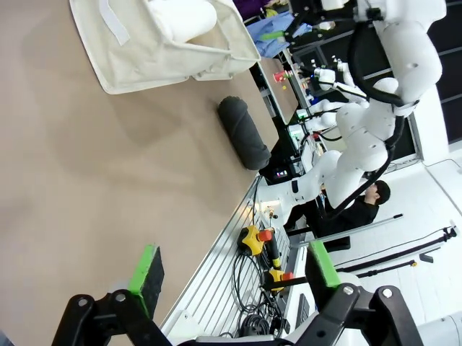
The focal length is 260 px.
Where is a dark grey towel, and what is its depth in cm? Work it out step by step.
Position in the image: (254, 154)
Edge pixels: (226, 98), (260, 168)
Size in pixels = sqrt((260 - 226)^2 + (168 - 98)^2) = 78 px
Physical size: about 21.0 cm
Distance from the camera = focal length * physical size / size in pixels = 260 * 21.0 / 78 = 70.0 cm
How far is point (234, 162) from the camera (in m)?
0.686
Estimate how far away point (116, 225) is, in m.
0.318
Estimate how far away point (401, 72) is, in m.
0.345
